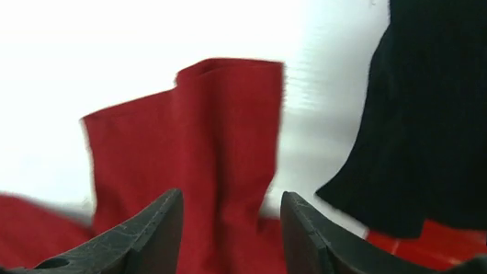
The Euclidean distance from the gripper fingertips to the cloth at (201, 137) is 10.0 centimeters.
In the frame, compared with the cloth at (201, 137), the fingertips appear lower.
